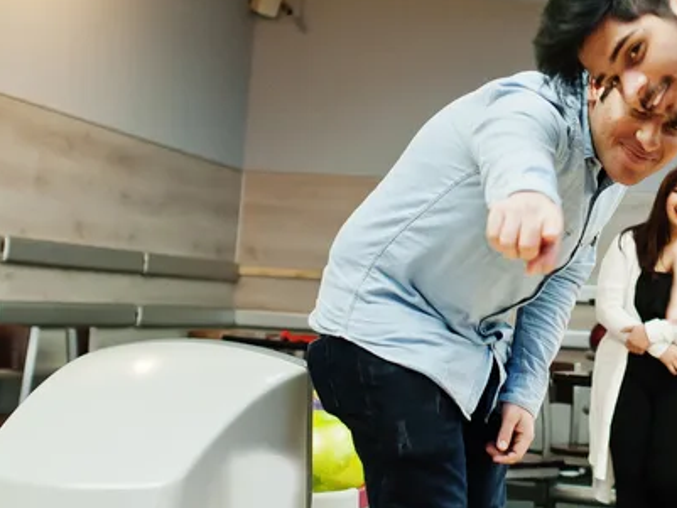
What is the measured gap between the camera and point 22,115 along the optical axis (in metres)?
5.72

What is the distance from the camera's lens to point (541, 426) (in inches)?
272

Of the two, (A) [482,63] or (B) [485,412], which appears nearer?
(B) [485,412]

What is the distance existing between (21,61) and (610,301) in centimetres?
332

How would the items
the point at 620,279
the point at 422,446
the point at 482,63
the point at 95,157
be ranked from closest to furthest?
the point at 422,446 → the point at 620,279 → the point at 95,157 → the point at 482,63

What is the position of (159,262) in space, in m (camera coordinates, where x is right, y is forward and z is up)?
(-1.10, 7.12, -0.05)

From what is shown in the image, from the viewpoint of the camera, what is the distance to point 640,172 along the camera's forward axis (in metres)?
1.46

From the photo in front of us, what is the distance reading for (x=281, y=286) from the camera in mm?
8342

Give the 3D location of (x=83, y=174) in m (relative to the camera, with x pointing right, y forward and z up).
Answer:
(-1.38, 6.29, 0.44)

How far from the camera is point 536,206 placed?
1185mm

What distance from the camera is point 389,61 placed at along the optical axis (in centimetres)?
816

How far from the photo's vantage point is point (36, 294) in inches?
232

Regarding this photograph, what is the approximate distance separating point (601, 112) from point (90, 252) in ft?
17.0

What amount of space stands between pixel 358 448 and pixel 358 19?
6.84m

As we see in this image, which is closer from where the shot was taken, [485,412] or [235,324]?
[485,412]

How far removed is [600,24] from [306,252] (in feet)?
22.8

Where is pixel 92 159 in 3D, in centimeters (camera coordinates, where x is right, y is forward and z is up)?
(-135, 637, 53)

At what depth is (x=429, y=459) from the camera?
1.62 metres

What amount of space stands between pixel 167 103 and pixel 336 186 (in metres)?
1.50

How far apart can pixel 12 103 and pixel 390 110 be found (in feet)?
10.5

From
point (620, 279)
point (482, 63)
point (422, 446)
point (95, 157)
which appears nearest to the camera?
point (422, 446)

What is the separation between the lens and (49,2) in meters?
5.89
